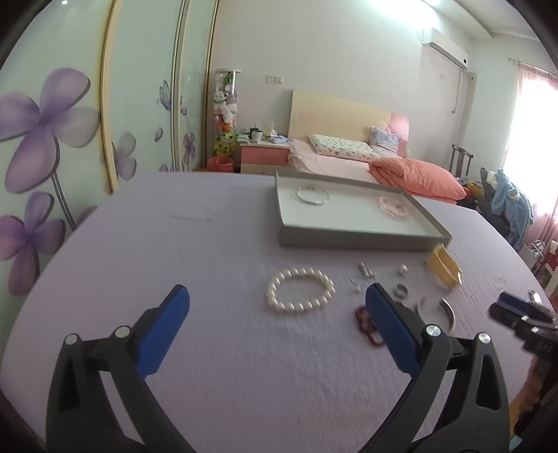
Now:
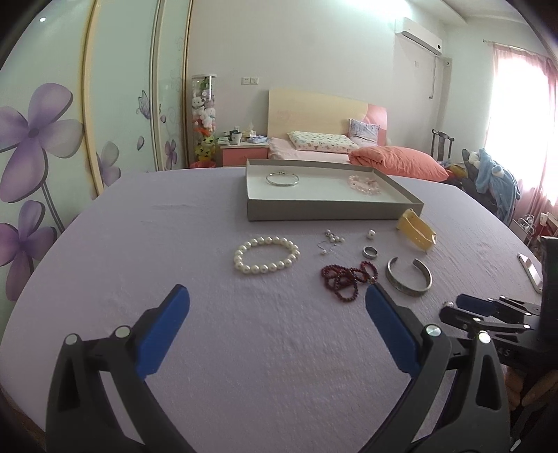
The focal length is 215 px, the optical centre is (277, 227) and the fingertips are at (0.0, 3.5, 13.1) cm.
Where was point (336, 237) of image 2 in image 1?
[370, 272]
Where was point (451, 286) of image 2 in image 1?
[470, 328]
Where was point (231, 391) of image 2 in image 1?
[264, 436]
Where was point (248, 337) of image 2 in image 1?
[282, 382]
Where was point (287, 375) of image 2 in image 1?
[318, 421]
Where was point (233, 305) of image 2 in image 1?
[266, 346]
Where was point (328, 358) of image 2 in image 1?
[358, 404]
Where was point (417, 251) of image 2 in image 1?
[442, 289]
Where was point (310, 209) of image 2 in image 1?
[345, 239]
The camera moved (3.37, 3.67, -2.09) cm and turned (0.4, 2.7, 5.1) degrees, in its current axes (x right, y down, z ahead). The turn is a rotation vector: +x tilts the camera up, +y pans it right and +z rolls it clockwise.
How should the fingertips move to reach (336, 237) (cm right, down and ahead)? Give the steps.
In image 1: (370, 272)
Lens distortion: too large to triangulate
Depth ≈ 28.7 cm
Right of the camera ≈ 8.1 cm
Down from the camera ≈ 1.4 cm
From the fingertips = (right, down, depth) - fingertips = (8.1, 1.4, 28.7) - (0.0, 3.5, 13.1) = (8.1, -2.1, 15.6) cm
Between the fingers? no
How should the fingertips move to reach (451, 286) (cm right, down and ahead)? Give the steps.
In image 1: (470, 328)
Lens distortion: too large to triangulate
Depth ≈ 21.4 cm
Right of the camera ≈ 23.9 cm
Down from the camera ≈ 8.2 cm
From the fingertips = (right, down, depth) - fingertips = (23.9, 8.2, 21.4) - (0.0, 3.5, 13.1) = (23.9, 4.7, 8.3) cm
Between the fingers? no
